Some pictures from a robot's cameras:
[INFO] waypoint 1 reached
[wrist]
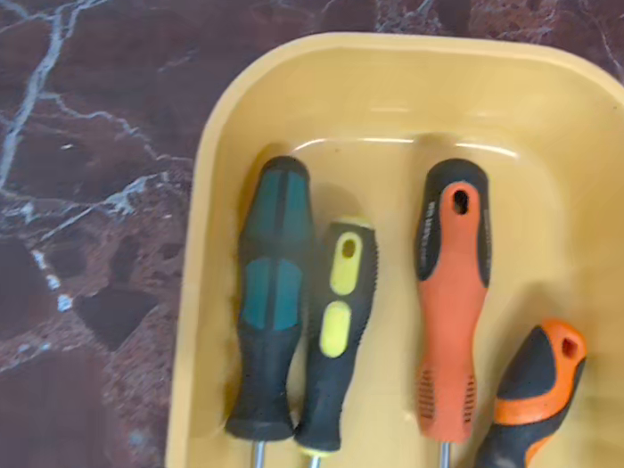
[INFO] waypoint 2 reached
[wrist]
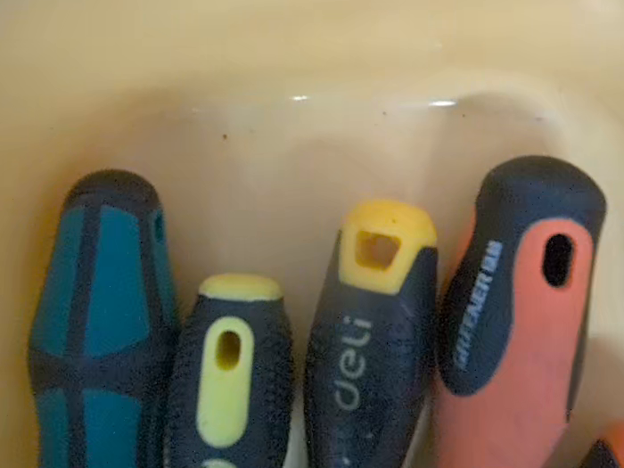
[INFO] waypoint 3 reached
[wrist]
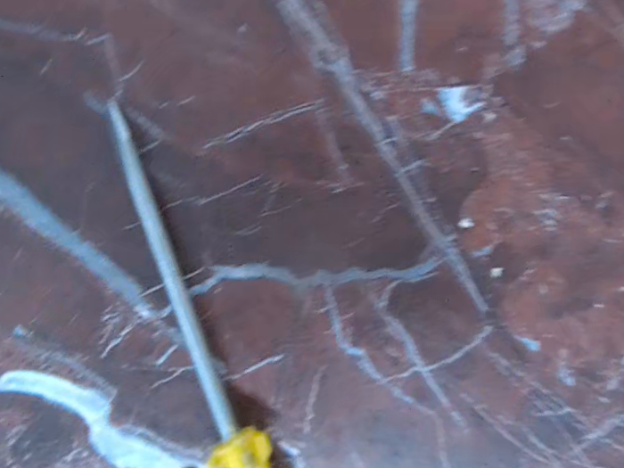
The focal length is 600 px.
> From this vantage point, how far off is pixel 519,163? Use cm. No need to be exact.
17 cm.
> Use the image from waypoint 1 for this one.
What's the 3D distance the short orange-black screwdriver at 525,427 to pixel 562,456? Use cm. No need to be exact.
3 cm.
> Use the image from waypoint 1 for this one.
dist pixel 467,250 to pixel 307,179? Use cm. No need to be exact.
7 cm.
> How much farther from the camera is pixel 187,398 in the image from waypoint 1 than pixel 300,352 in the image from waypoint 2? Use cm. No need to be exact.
4 cm.
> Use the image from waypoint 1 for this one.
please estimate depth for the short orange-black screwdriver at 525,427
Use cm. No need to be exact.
23 cm.
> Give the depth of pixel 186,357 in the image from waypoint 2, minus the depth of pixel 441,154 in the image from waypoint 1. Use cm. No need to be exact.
-14 cm.
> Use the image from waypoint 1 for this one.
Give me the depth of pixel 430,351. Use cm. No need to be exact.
23 cm.
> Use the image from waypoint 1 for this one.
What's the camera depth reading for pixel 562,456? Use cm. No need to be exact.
25 cm.
